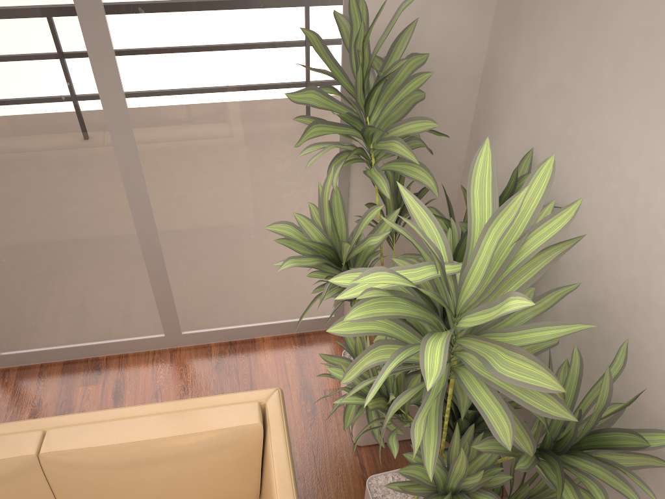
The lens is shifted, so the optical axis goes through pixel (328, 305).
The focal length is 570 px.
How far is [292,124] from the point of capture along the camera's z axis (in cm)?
261

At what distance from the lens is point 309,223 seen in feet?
6.51

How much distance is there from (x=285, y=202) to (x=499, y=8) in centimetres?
128

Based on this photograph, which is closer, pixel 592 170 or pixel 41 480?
pixel 592 170

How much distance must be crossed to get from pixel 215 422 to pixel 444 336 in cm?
120

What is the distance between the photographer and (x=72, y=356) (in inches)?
133

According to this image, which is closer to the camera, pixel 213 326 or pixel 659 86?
pixel 659 86

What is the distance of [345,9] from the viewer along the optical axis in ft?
7.55

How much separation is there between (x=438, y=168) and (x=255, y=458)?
1.70 meters

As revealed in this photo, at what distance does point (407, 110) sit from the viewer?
7.30 feet

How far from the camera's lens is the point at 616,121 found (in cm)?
174

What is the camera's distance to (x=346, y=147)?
7.51 ft

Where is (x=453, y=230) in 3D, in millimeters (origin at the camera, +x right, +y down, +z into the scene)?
(420, -251, 1919)

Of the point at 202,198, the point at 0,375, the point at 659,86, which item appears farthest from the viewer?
the point at 0,375

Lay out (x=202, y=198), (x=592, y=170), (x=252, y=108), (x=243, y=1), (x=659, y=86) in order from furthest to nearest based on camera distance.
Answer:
(x=202, y=198) > (x=252, y=108) > (x=243, y=1) > (x=592, y=170) > (x=659, y=86)

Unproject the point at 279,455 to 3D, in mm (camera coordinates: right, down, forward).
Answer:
(-178, 547, 2084)

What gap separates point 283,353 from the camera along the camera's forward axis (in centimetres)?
348

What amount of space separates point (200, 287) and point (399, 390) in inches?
65.3

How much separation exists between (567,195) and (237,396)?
1.44 m

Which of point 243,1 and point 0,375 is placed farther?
point 0,375

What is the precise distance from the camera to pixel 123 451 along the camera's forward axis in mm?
2070

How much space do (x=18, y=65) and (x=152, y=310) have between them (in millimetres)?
1410

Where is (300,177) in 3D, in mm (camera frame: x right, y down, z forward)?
(-137, -626, 2815)
